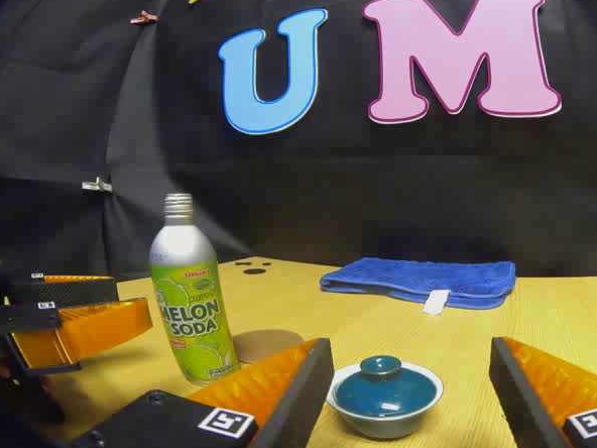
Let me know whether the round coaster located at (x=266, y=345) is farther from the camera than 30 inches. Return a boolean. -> false
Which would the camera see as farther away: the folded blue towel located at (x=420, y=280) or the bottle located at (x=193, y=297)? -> the folded blue towel
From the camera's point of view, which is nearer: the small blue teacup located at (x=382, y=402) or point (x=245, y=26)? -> the small blue teacup located at (x=382, y=402)
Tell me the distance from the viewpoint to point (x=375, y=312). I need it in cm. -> ~49.3 centimeters
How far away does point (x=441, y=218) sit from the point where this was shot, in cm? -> ~62.1 centimeters
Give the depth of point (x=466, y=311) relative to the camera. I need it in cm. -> ~43.9 centimeters
